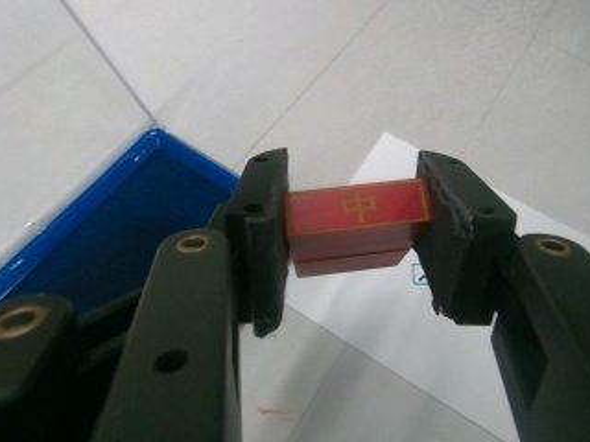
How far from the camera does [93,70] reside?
0.753 feet

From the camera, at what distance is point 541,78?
0.225 metres

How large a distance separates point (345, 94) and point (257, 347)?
141mm

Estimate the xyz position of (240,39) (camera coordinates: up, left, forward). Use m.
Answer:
(0.108, 0.032, 0.240)

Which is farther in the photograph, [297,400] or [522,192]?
[522,192]

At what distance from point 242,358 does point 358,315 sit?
0.050 m

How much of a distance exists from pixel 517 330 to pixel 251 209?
58 mm

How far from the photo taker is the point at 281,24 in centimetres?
24.5

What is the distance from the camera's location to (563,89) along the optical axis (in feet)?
0.726

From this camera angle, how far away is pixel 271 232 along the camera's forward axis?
0.082 metres

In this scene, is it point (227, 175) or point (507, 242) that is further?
point (227, 175)

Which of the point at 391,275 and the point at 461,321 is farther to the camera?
the point at 391,275

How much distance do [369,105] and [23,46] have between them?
200 mm

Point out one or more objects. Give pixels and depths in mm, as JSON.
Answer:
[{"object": "paper sheet", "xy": [452, 363], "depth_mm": 158}, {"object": "red block", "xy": [354, 223], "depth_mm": 96}, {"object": "blue tray", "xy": [80, 221], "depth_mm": 174}]

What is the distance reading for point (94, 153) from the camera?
0.205m

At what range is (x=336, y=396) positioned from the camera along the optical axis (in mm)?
154

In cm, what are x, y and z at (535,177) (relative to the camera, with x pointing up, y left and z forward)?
(2.2, -12.3, 19.5)

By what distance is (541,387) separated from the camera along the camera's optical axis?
62mm
